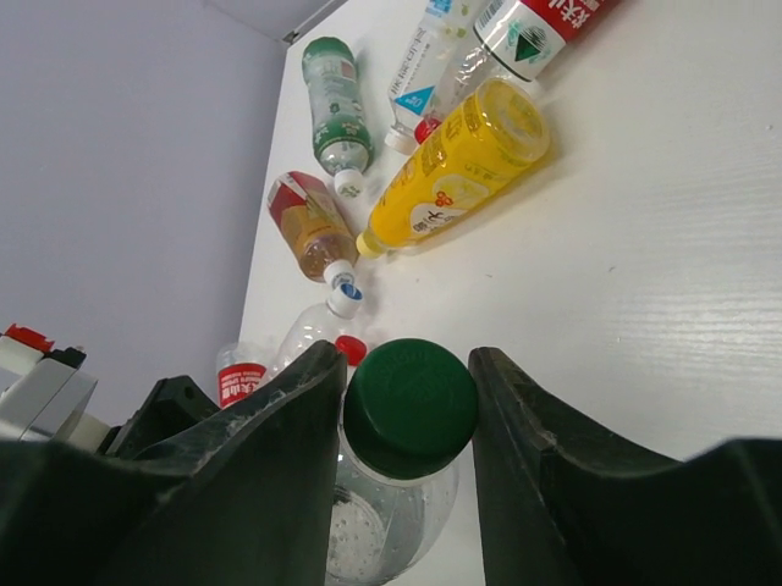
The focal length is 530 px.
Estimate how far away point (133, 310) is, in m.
0.747
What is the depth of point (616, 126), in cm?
36.0
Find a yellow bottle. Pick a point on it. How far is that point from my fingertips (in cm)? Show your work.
Where the fingertips would meet: at (407, 355), depth ≈ 14.9 cm
Yellow bottle: at (490, 139), depth ≈ 36.4 cm
Ahead = object depth − fingertip depth = 36.4 − 14.9 = 21.5 cm
Right of the fingertips ≈ 5.4 cm
Down from the fingertips ≈ -12.2 cm
Distance = √(ahead² + right² + down²) = √(21.5² + 5.4² + (-12.2)²) = 25.3 cm
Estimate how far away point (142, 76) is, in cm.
75.9
